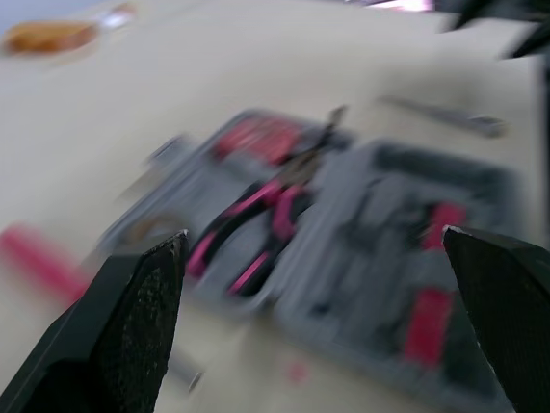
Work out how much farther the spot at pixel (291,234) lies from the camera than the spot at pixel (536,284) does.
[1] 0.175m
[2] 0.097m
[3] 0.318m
[1] 0.175m

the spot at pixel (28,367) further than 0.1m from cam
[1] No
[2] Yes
[1] No

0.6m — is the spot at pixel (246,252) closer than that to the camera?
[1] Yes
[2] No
[1] Yes

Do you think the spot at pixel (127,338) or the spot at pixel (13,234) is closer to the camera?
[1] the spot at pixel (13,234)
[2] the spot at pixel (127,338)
[2] the spot at pixel (127,338)

